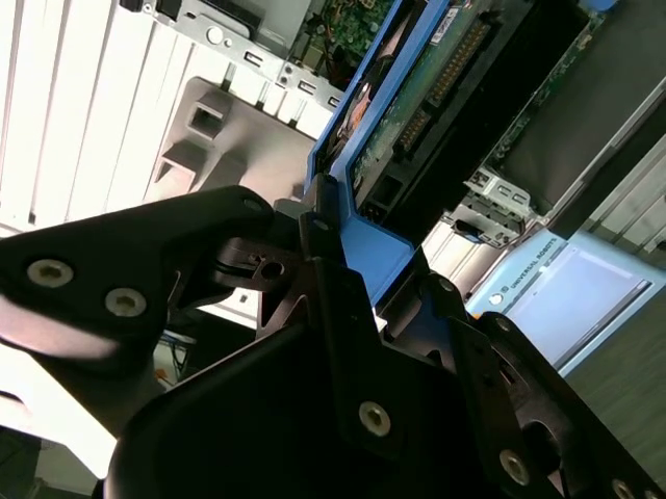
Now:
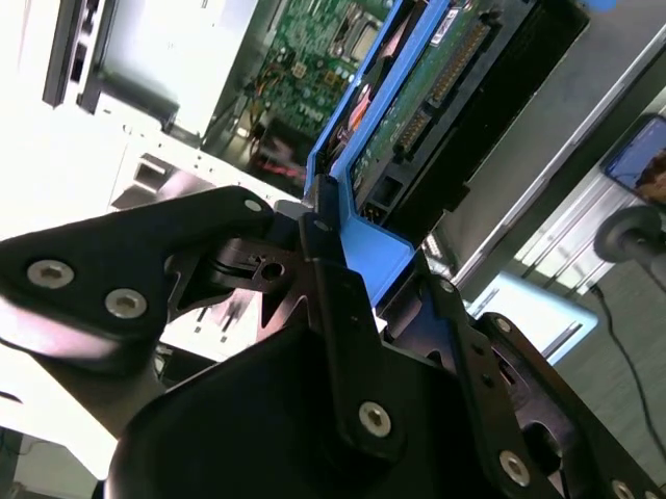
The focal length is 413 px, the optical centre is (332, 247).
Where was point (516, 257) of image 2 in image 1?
hidden
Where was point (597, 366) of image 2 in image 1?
[624, 351]
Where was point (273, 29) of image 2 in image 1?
out of view
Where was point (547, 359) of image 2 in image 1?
[611, 322]
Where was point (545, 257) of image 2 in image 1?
[612, 212]
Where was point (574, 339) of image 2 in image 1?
[643, 299]
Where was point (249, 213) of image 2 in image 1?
on the gripper
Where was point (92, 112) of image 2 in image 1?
[173, 18]
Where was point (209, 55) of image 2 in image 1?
out of view
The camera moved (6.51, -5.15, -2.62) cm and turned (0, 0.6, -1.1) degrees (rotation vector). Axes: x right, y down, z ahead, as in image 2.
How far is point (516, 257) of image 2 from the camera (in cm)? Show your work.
Match in image 1: hidden, so can't triangulate
Depth by eye ≈ 54.2 cm
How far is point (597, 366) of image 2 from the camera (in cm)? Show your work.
Match in image 1: (624, 351)
Lens distortion: small
Corrected for the turn = (624, 351) rotated by (0, -0.6, 1.1) degrees = (616, 356)
Parallax in x = 616 - 597 = 19 px
Pixels from centre = 616 - 332 = 284 px
Depth = (focal length * move right - pixels from centre * move ahead) / parallax = (413 * 6.51 - 284 * (-2.62)) / 19 = (2688.63 - (-744.08)) / 19 = 3432.71 / 19 = 180.7 cm
